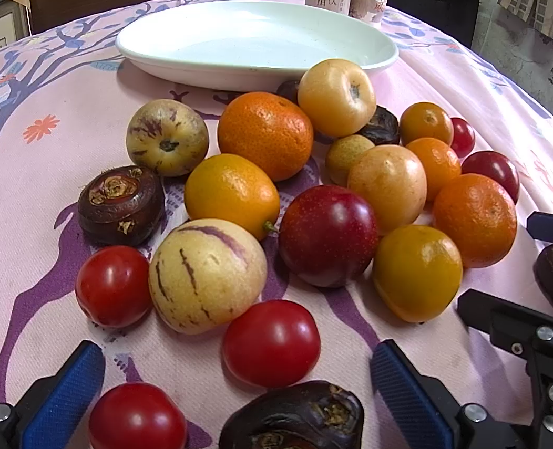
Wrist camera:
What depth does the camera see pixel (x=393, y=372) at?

It's about 9.3cm away.

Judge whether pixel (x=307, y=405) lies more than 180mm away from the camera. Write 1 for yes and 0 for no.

0

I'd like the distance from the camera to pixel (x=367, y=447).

I'd say 9.1cm.

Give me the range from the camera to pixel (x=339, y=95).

I'd say 15.0cm.

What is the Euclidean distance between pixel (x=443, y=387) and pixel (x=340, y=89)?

Roughly 13.6cm.

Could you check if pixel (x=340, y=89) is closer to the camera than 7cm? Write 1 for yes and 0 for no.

0

